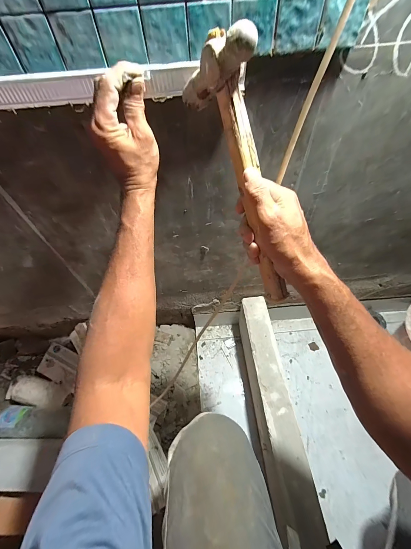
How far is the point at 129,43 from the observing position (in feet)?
0.94

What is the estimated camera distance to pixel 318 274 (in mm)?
269

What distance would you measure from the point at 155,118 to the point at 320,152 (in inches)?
10.87

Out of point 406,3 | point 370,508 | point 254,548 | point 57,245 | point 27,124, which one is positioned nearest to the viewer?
point 406,3

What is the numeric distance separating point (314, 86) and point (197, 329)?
0.82 meters

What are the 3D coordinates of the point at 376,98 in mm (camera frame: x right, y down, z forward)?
(251, -258, 357)

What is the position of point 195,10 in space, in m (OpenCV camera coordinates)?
(-0.011, -0.291, 0.269)

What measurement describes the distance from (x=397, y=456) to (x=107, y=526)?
0.30 m

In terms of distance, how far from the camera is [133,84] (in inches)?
10.95

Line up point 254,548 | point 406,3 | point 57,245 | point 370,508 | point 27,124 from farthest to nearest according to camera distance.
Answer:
point 370,508
point 57,245
point 27,124
point 254,548
point 406,3

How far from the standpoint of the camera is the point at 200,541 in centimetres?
31.8

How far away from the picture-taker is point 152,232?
13.06 inches

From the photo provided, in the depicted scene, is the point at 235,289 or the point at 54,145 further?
the point at 235,289

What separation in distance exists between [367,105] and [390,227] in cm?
31.3

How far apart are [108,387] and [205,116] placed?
381 millimetres

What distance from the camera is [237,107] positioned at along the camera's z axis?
0.867ft

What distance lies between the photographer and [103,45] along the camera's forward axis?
287 millimetres

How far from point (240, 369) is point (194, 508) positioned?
53.3cm

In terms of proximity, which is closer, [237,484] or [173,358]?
[237,484]

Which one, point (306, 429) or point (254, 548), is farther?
point (306, 429)

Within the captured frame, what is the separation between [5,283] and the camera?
2.292 feet

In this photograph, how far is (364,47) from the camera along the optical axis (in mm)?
307

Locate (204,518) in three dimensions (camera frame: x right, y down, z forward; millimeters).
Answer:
(-1, 328, 328)
